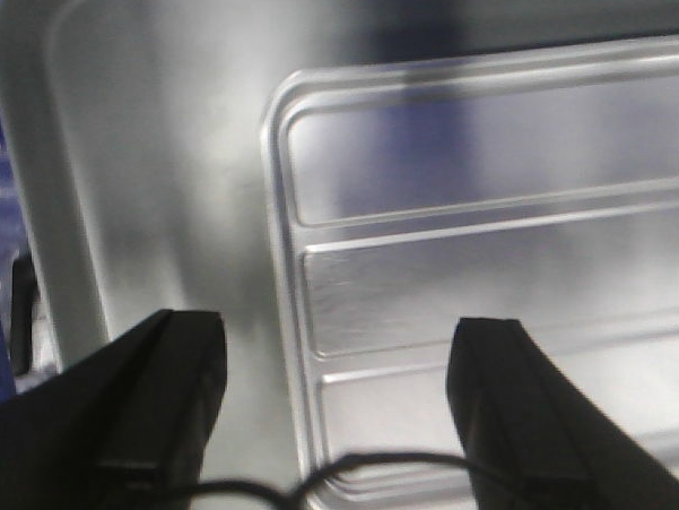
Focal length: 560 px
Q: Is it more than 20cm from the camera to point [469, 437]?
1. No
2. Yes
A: 1
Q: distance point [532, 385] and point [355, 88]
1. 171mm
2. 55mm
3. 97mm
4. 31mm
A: 3
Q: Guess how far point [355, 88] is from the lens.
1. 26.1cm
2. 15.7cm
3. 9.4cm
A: 2
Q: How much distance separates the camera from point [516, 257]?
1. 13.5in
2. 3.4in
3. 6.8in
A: 3
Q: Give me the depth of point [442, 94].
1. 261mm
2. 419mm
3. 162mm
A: 3
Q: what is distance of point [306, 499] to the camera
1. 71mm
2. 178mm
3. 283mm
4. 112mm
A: 2
